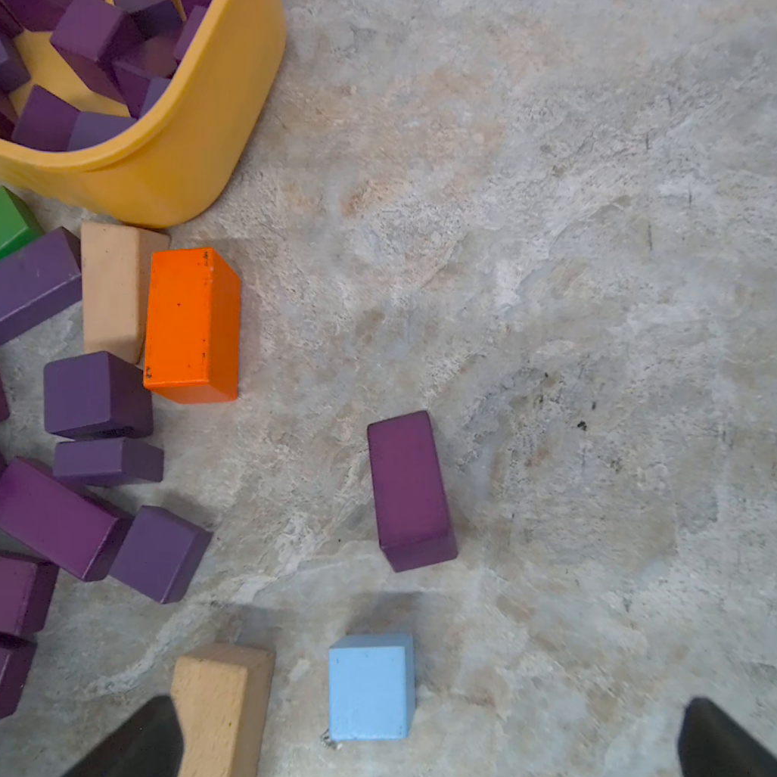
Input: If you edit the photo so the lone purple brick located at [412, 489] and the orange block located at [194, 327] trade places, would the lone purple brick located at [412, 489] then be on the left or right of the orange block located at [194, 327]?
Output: left
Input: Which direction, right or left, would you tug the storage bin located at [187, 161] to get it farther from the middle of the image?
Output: left
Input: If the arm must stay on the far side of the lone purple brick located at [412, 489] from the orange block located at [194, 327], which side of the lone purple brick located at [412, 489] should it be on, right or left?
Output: right
